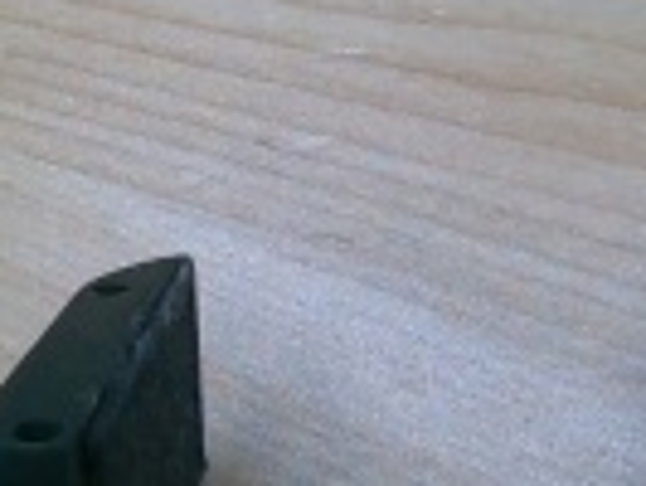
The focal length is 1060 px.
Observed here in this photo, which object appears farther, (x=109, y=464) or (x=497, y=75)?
(x=497, y=75)

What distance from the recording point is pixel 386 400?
111mm

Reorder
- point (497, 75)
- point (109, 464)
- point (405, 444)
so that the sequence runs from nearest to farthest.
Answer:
point (109, 464) < point (405, 444) < point (497, 75)

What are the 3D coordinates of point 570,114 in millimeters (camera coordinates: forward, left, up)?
(130, -31, 16)

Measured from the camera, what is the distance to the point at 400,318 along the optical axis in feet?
0.381

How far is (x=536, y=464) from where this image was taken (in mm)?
106

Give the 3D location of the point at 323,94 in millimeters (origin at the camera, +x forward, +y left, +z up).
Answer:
(134, 0, 18)

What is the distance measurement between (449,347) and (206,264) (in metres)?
0.030

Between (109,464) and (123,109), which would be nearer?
(109,464)

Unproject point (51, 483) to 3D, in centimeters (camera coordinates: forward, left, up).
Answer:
(6.5, 1.7, -1.5)

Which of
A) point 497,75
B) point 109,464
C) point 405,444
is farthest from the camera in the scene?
point 497,75

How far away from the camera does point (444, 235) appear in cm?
12.1

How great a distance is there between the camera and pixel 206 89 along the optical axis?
0.447 ft

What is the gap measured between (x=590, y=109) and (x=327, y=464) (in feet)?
0.182

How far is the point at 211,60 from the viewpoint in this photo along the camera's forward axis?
0.139m

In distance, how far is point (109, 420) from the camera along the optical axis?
70mm

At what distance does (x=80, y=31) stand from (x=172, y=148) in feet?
0.080

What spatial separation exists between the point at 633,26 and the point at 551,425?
0.058m

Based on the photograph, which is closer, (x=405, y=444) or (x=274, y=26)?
(x=405, y=444)

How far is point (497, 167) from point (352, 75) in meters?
0.023

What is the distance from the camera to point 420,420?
0.109m

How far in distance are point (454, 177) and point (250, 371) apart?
34mm

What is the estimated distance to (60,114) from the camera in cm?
13.6
